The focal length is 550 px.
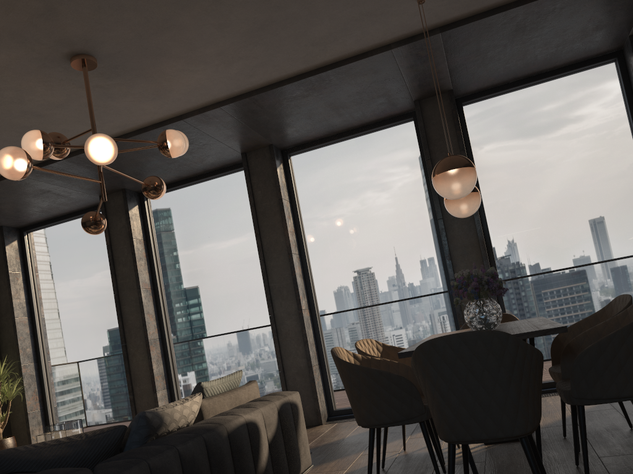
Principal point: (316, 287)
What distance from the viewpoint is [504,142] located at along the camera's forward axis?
538 centimetres

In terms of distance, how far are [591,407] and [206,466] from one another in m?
3.14

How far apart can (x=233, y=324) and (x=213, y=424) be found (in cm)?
363

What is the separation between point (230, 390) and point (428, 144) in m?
3.27

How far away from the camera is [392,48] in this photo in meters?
4.26

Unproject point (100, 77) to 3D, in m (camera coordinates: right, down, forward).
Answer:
(-1.58, -1.54, 4.00)

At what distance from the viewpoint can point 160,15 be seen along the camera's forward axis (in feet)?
11.2

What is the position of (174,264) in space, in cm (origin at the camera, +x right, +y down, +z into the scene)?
(-170, -27, 653)

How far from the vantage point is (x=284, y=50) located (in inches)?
161

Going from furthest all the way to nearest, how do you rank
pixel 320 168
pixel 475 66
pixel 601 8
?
pixel 320 168 → pixel 475 66 → pixel 601 8

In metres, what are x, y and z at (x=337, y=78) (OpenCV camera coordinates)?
(0.17, -1.76, 4.59)

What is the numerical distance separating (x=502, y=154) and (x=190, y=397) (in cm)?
404

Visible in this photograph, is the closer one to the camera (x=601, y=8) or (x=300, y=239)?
(x=601, y=8)

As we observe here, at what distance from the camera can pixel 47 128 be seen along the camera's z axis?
15.2 feet

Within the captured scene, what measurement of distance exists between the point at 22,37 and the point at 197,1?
1114 millimetres

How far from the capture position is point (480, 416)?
7.08 ft

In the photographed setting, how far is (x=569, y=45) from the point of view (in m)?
4.77

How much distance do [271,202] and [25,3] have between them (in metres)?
3.09

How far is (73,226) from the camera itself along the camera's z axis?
7.02m

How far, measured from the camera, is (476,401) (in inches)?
84.9

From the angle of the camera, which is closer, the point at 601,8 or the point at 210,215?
the point at 601,8

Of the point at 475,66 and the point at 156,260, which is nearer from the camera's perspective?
the point at 475,66

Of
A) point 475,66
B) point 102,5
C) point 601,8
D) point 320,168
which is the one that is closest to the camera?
point 102,5
